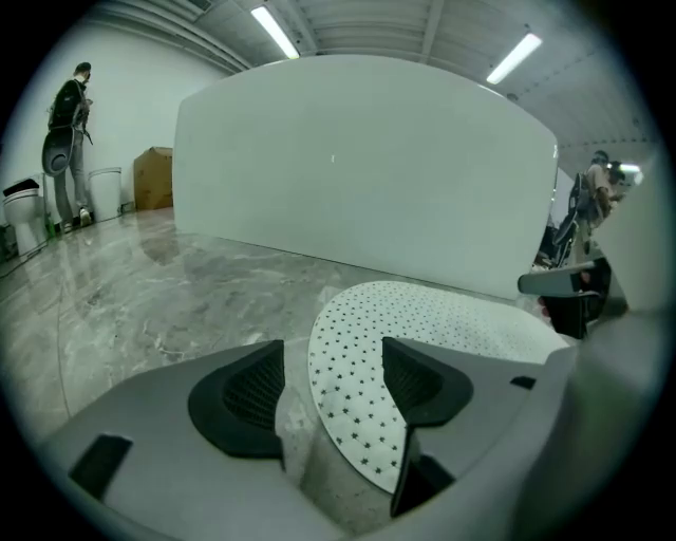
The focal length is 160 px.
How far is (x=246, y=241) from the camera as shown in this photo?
0.461 m

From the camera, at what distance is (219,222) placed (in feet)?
1.487

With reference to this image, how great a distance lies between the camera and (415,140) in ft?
0.905

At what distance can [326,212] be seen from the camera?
382 millimetres

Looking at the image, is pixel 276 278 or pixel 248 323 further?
pixel 276 278

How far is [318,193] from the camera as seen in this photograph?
0.367m

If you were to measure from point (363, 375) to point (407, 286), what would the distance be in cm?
25.4

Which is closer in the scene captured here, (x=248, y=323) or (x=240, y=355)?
(x=240, y=355)

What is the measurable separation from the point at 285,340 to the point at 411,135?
1.496 feet

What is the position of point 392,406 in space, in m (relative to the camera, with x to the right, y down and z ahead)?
(0.054, 0.135, 0.121)

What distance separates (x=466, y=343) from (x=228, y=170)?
69.4 cm

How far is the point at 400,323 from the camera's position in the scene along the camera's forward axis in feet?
0.769

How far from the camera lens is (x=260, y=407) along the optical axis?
0.193 ft

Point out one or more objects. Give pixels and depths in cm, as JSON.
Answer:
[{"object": "bath mat", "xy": [423, 313], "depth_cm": 26.5}]

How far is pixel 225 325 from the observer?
18.0 cm

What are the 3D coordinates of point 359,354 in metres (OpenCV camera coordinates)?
(0.028, 0.105, 0.176)

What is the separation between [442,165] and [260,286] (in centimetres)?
46.3

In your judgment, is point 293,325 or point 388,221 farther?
point 388,221
